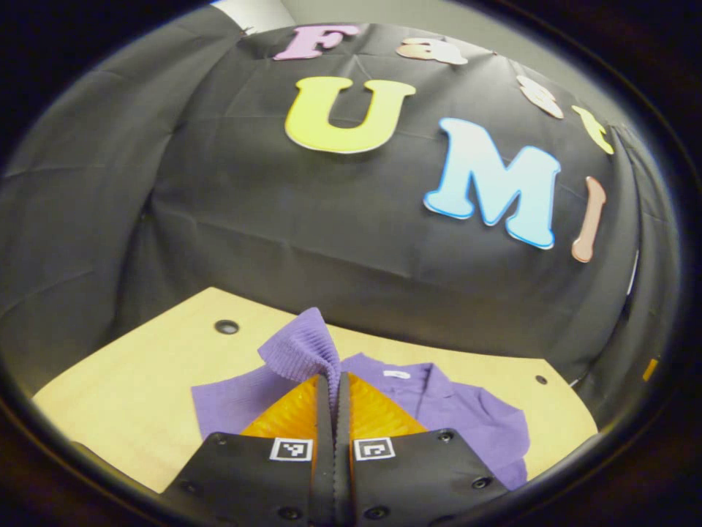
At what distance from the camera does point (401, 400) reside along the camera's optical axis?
14.06 inches

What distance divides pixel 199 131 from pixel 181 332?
77.3 cm

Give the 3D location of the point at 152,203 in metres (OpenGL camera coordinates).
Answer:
(-0.779, 0.284, -0.650)

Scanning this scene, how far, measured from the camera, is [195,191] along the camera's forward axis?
0.628 m

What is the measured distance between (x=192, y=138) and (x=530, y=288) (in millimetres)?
1266

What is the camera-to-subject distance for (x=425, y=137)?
534 mm

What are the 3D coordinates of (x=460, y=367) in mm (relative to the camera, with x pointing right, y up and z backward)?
(297, -309, -516)

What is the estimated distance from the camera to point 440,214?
21.98 inches

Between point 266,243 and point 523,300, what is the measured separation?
791mm

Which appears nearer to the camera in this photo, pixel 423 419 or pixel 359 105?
pixel 423 419

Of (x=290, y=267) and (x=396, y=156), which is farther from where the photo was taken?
(x=290, y=267)

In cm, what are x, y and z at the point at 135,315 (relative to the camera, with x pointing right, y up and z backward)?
(-97.6, -26.3, -70.1)

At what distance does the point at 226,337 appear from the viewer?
1.391 ft

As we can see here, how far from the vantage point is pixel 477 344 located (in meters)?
0.614

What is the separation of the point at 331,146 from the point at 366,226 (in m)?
0.275

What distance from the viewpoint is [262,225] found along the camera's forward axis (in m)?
0.624

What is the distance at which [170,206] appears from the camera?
0.647m

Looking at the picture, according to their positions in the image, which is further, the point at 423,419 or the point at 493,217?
the point at 493,217

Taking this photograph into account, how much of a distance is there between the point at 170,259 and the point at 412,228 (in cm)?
84.5

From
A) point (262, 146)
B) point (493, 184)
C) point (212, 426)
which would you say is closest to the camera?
point (212, 426)

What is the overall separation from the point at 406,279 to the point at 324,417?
541 mm

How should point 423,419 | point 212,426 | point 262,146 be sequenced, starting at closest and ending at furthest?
point 212,426 → point 423,419 → point 262,146

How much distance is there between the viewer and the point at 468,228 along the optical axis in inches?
21.72
